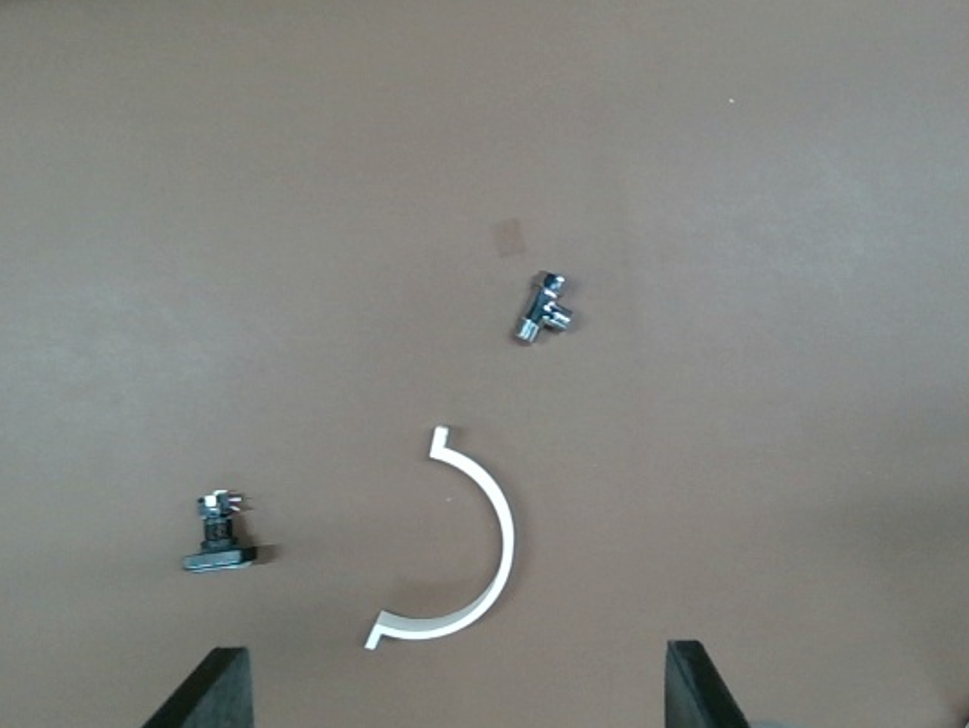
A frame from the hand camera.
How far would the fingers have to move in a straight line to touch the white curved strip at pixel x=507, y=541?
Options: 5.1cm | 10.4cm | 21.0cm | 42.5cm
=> 42.5cm
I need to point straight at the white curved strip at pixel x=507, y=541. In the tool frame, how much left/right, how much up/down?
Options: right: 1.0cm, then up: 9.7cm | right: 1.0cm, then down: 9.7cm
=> right: 1.0cm, then down: 9.7cm
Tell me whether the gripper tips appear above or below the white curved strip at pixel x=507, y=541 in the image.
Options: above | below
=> below
